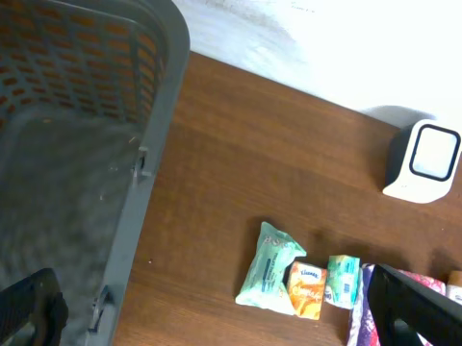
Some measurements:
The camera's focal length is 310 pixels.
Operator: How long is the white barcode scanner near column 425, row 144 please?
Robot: 0.141 m
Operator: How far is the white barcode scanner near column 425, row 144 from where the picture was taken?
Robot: 0.501 m
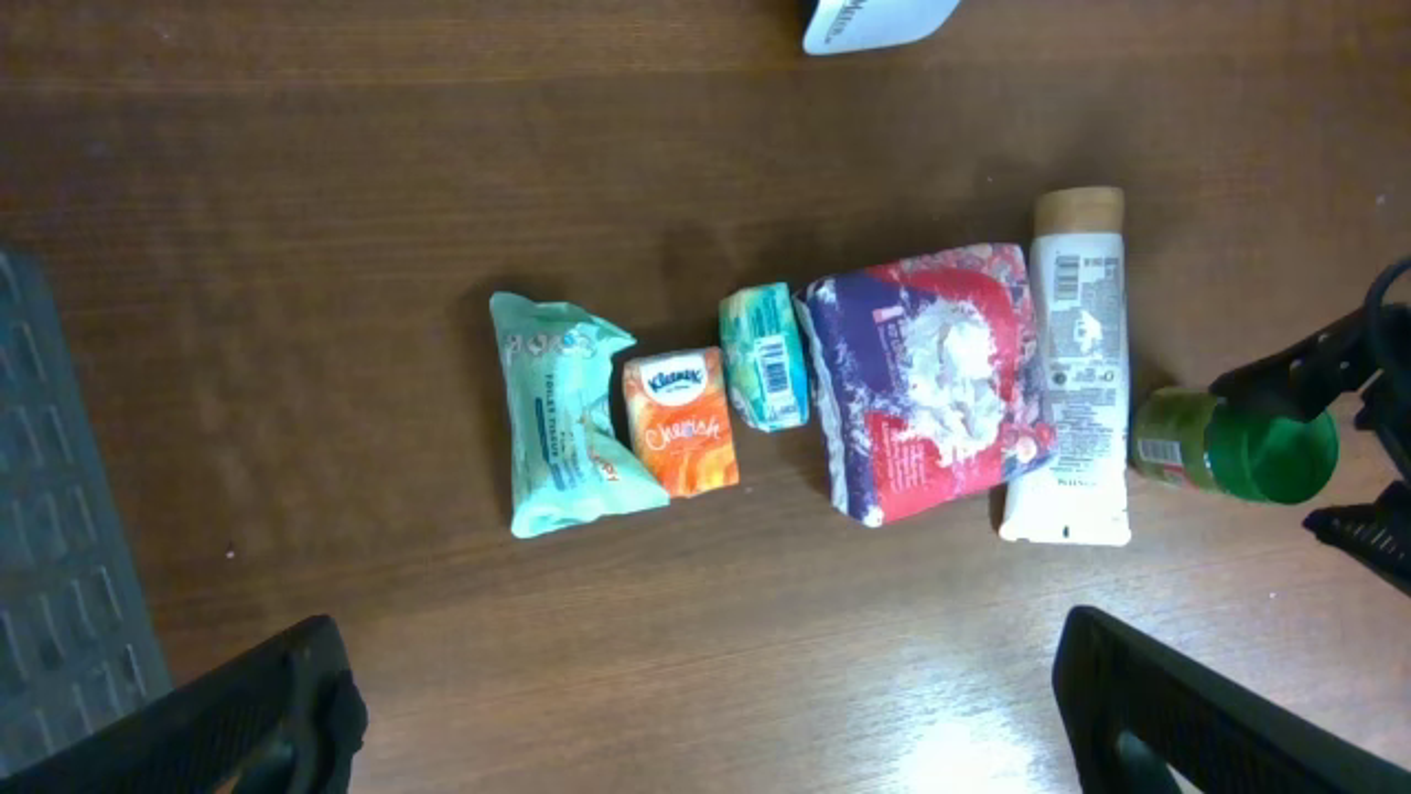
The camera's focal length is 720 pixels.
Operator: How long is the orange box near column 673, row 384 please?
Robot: 0.076 m
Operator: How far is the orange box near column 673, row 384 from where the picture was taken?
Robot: 0.383 m
